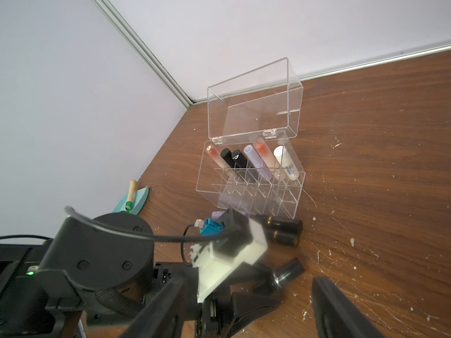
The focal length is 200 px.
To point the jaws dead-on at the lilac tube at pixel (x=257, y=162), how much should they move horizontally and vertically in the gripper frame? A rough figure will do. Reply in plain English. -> The in-plane displacement from the gripper axis to the lilac tube at pixel (x=257, y=162) amounts to 3 cm right and 5 cm down.
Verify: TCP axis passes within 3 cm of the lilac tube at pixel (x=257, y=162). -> Nope.
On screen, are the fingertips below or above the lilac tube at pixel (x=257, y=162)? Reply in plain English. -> The fingertips appear below the lilac tube at pixel (x=257, y=162) in the shot.
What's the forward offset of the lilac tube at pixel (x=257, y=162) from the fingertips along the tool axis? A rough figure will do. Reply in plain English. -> The fingertips would draw level with the lilac tube at pixel (x=257, y=162) after a forward move of 26 cm.
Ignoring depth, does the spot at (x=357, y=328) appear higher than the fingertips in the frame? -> Nope.
